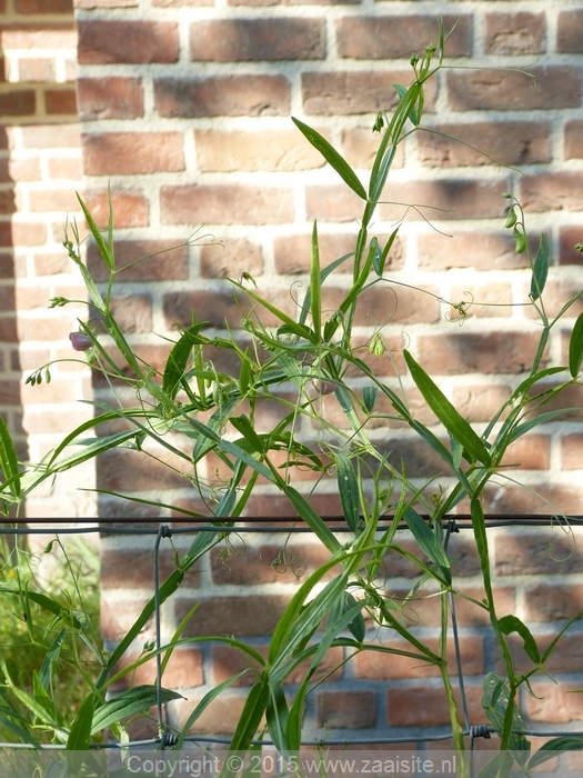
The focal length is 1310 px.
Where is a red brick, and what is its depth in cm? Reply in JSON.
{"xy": [222, 96], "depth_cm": 181.6}
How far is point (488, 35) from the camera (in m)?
1.82
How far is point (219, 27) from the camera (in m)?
1.80
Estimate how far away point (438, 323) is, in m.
1.88
